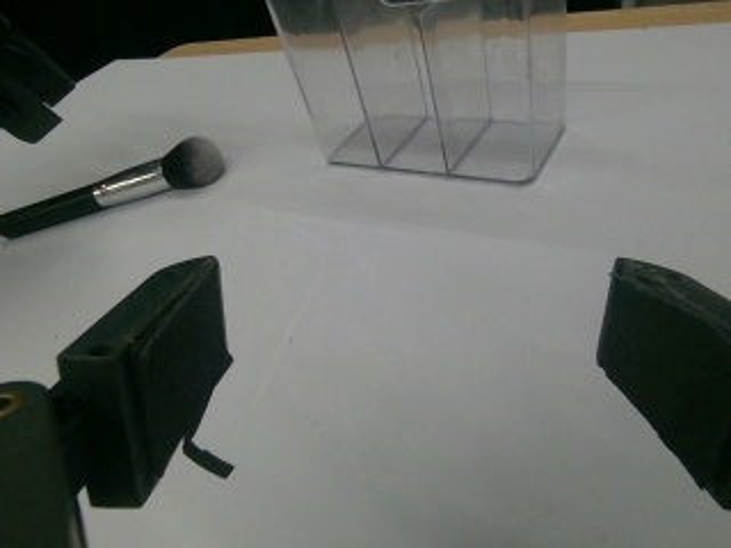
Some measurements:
What depth does the camera see the point at column 179, row 295 at (cm)?
8.2 centimeters
Distance of the point at column 716, row 311 from the lens (cm)?
7.4 centimeters
Tell me the distance from the camera to the point at column 679, row 222. Report lengths in cm.
19.3 centimeters
Please tell me the depth of the point at column 83, row 375 as seen from the camera. Report lengths in cm.
6.5 centimeters
How far away does the point at column 693, row 172 sit from the point where this was shot (cm)?
21.1 centimeters
Camera-to-point at column 174, row 508 range (cm)?
16.2 centimeters
